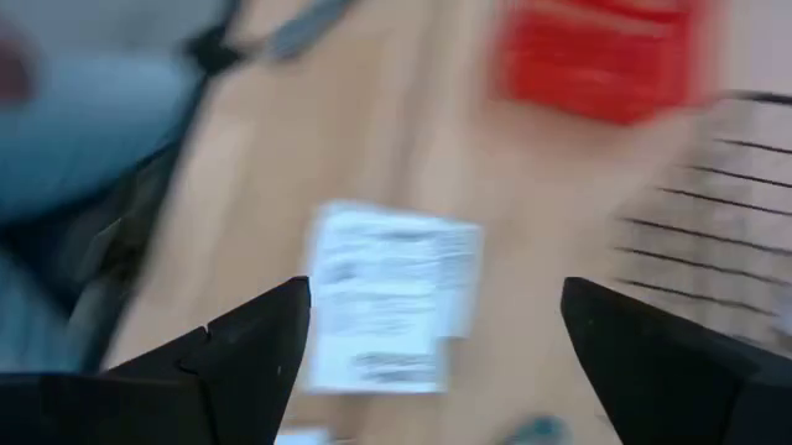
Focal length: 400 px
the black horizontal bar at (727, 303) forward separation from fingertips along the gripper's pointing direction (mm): 160
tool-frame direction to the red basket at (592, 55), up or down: up
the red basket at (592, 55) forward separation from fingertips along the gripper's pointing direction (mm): 227
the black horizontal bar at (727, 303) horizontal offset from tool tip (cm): 23.4 right
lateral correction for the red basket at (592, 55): right
